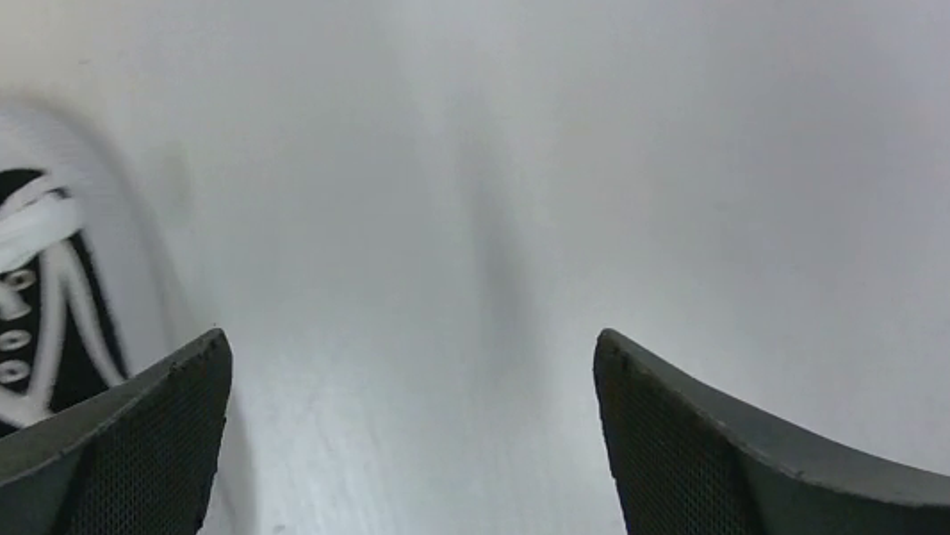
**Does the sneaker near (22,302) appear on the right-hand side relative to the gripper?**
Nope

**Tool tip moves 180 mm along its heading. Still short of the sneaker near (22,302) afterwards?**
Nope

